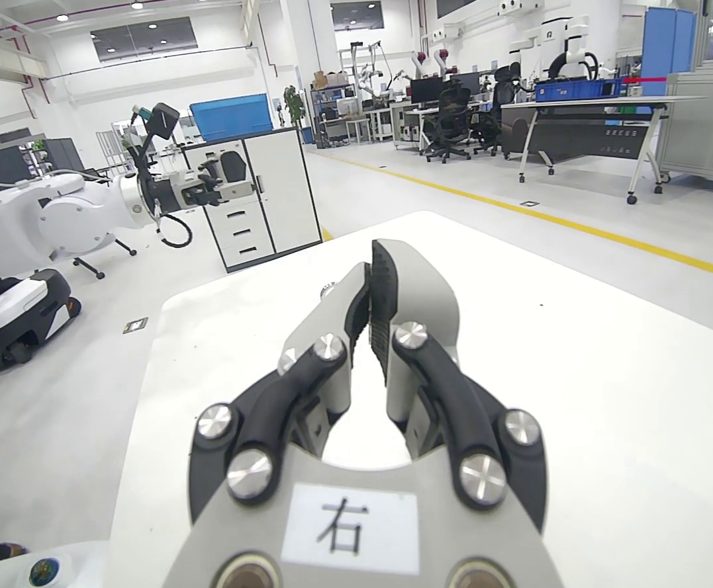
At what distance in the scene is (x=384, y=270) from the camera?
0.361 ft

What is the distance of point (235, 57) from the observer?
239.57 inches

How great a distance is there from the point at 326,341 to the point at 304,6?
21.032 feet

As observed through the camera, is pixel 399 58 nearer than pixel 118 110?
No

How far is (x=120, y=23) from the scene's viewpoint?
5.302m

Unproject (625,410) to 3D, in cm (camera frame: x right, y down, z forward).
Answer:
(22.6, 9.8, 26.2)

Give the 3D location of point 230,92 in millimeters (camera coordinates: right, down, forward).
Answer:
(-2687, -4342, 6298)

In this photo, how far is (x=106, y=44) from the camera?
5419mm

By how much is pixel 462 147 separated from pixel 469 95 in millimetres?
771

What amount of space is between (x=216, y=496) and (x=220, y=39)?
847.7 centimetres

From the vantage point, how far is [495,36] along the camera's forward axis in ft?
18.112

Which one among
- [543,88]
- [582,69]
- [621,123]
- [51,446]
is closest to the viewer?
[51,446]

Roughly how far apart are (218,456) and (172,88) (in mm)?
8221

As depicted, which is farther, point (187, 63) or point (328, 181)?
point (187, 63)

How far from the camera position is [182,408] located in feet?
1.235

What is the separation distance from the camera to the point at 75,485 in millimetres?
1129

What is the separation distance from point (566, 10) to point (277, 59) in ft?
17.985

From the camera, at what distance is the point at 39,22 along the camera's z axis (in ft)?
14.808

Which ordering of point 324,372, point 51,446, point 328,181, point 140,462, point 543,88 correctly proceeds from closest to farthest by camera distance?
point 324,372 → point 140,462 → point 51,446 → point 543,88 → point 328,181

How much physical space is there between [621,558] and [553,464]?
2.58 inches

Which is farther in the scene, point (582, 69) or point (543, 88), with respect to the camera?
point (582, 69)

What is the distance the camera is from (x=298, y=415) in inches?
3.08

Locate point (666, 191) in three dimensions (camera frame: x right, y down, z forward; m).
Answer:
(2.520, -0.817, 2.341)
